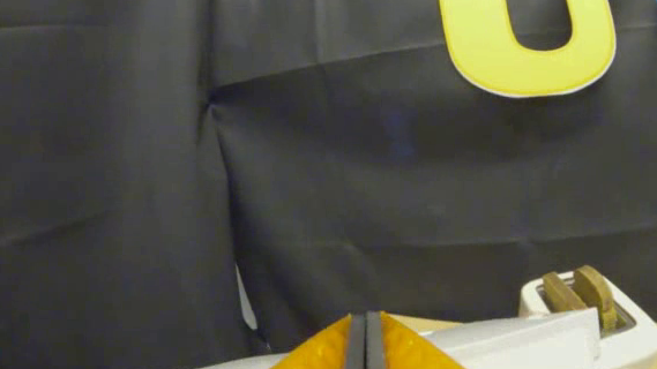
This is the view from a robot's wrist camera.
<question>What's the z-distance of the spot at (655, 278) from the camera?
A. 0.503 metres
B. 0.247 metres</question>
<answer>A.</answer>
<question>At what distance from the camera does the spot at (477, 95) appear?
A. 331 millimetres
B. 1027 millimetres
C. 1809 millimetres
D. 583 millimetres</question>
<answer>D.</answer>
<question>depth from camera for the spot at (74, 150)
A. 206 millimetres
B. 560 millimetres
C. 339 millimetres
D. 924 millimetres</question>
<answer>B.</answer>
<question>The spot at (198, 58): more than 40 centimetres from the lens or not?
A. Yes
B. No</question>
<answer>A.</answer>
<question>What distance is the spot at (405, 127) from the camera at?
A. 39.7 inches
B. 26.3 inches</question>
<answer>B.</answer>
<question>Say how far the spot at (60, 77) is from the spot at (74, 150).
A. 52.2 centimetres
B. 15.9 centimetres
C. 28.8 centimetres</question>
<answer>B.</answer>
